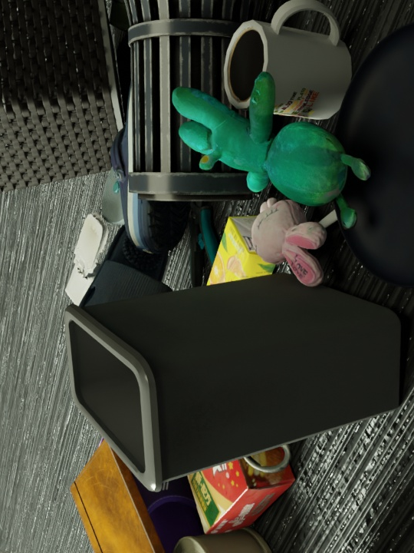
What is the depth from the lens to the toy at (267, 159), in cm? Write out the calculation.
Opposite edges: (171, 93), (366, 180)
Real size across the view: about 18.1 cm
Size in pixels = sqrt((366 - 171)^2 + (180 - 93)^2) = 214 px
Focal length: about 700 px
Depth = focal length * real size / size in pixels = 700 * 18.1 / 214 = 59.2 cm
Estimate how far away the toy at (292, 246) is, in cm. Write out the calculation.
Opposite edges: (251, 229), (322, 272)
Real size across the view: about 7.7 cm
Size in pixels = sqrt((322 - 251)^2 + (272 - 229)^2) = 83 px
Depth = focal length * real size / size in pixels = 700 * 7.7 / 83 = 64.9 cm
